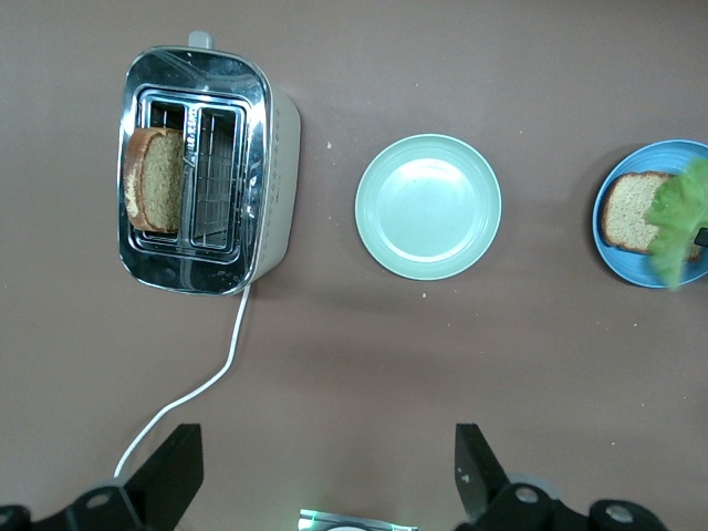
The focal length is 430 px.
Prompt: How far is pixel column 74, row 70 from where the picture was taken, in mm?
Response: around 596 mm

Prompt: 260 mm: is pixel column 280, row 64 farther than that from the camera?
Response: yes

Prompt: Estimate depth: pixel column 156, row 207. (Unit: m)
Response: around 0.422 m

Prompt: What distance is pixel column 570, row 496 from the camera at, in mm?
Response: around 680 mm

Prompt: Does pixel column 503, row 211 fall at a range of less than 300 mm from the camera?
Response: no

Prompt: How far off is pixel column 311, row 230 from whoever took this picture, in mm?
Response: around 622 mm

